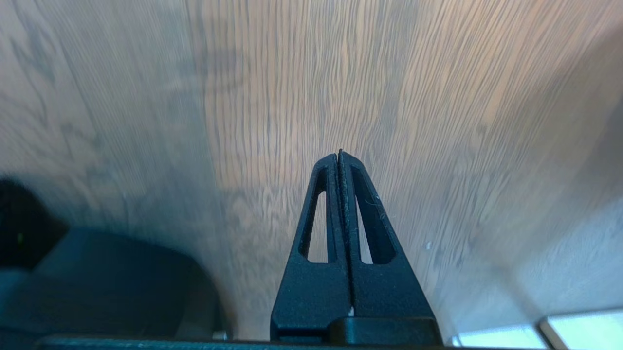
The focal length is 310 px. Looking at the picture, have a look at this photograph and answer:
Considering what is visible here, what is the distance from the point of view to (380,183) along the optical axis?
0.511 metres

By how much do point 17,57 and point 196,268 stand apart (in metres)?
0.340

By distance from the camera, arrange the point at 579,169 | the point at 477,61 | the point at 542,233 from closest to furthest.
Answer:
the point at 477,61 < the point at 579,169 < the point at 542,233

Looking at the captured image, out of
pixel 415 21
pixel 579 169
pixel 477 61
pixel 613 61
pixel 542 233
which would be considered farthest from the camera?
pixel 542 233

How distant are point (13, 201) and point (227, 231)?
274 millimetres

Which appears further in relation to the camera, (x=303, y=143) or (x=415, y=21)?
(x=303, y=143)

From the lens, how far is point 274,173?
463mm

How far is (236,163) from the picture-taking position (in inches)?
17.42

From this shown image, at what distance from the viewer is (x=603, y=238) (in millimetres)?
752

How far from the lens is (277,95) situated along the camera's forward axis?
1.279 ft

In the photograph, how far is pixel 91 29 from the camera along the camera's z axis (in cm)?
31.6

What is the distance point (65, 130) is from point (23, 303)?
0.674 ft

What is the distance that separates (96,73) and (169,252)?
0.262m

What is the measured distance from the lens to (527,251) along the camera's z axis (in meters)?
0.725

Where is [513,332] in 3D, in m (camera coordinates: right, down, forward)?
(0.695, 0.531, 1.039)

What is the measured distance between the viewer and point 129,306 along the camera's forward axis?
0.353 meters

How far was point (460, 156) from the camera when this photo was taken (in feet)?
1.644

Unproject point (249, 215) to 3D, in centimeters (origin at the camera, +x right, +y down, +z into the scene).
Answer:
(-9.8, 6.4, 50.7)

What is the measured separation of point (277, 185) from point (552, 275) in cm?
83.5

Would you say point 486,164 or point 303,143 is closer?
point 303,143

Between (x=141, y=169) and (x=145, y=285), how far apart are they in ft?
0.500

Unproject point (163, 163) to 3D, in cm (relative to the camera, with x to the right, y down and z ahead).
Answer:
(-19.9, -1.8, 42.5)

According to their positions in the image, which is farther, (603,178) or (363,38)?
(603,178)
